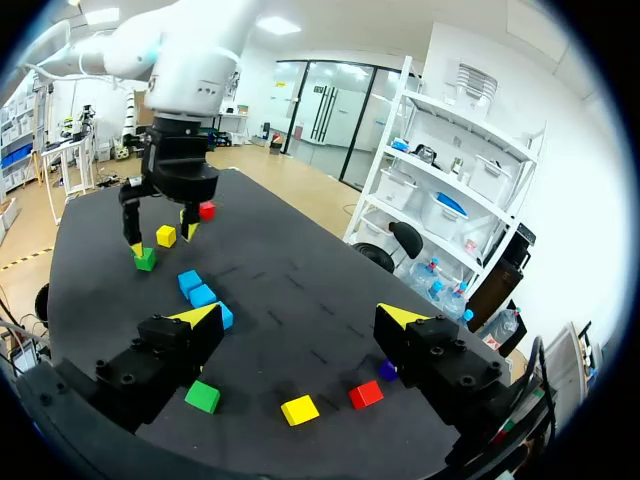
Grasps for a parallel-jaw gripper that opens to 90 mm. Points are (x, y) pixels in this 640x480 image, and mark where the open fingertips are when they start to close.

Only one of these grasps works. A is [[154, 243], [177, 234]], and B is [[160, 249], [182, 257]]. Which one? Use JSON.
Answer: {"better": "A", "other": "misses"}

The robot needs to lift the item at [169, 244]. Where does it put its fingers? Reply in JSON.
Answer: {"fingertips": [[154, 236], [180, 243]]}

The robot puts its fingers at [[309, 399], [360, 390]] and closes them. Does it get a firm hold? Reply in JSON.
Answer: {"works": false, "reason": "finger_hits_object"}

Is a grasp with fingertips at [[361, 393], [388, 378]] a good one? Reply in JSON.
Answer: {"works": false, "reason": "finger_hits_object"}

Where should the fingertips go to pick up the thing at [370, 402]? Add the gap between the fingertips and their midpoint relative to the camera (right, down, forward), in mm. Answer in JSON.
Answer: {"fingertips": [[338, 404], [384, 392]], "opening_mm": 74, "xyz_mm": [77, 223, 212]}

